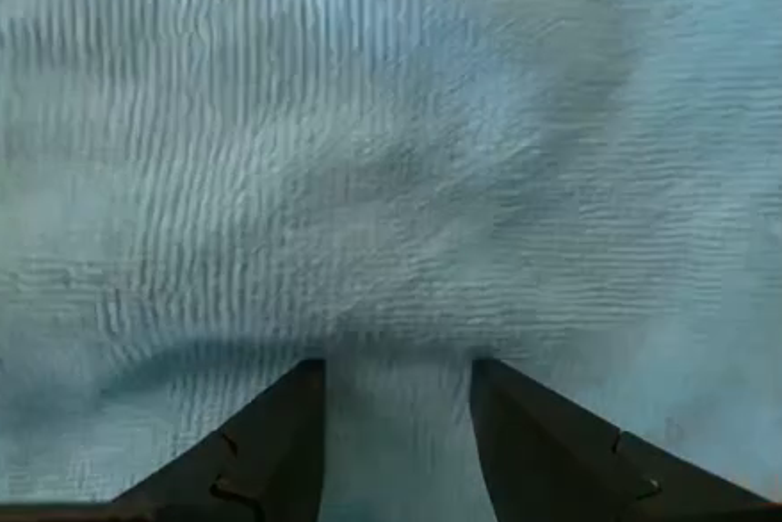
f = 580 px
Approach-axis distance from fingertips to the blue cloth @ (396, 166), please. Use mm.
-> 8 mm
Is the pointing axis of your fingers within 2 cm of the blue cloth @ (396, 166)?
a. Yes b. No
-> b
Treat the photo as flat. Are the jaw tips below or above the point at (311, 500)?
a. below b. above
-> b
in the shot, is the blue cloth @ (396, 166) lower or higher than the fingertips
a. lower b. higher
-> b
